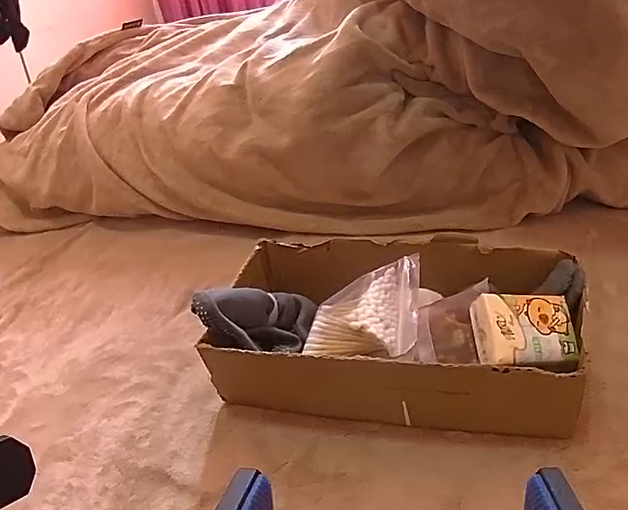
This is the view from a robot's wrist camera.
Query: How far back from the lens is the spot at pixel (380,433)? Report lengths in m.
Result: About 0.33 metres from the camera.
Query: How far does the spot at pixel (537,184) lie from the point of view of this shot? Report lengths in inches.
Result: That's 19 inches.
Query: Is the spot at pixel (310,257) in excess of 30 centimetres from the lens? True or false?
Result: true
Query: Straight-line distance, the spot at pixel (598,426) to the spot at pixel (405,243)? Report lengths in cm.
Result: About 19 centimetres apart.
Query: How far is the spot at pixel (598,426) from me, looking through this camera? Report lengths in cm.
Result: Approximately 29 centimetres.
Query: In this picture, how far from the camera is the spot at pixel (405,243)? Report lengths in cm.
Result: The camera is 39 centimetres from the spot at pixel (405,243).
